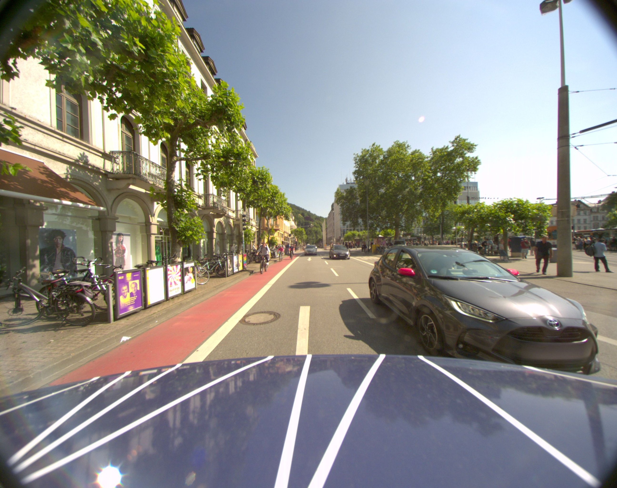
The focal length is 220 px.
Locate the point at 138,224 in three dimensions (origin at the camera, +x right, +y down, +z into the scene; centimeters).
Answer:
(-889, -115, 1126)

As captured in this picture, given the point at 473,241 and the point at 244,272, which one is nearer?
the point at 244,272

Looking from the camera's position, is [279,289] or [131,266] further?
[131,266]

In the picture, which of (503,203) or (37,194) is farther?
(503,203)

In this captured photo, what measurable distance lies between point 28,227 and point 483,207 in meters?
29.2

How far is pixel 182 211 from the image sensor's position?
8.58 metres

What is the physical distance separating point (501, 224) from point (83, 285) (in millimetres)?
22648

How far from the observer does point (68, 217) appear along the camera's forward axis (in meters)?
8.43

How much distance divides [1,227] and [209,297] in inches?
250

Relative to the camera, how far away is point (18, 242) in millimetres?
6361

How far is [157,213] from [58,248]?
454 cm

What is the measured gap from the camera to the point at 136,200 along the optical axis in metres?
10.5

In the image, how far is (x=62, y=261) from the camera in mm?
7967

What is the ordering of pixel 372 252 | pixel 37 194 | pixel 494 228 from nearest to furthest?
1. pixel 37 194
2. pixel 494 228
3. pixel 372 252

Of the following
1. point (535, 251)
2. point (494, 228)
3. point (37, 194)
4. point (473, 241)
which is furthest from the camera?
point (473, 241)

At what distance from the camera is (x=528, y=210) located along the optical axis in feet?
53.3

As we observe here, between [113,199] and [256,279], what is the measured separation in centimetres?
701

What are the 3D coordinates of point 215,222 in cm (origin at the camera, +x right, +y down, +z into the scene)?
(-839, -209, 1919)

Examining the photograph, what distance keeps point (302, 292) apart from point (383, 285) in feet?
11.6

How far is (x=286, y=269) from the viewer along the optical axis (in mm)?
14377

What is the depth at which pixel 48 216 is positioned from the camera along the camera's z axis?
7.79 meters

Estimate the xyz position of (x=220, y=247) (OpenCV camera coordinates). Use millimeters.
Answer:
(-9404, 158, 22756)

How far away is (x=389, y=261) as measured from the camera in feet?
16.1
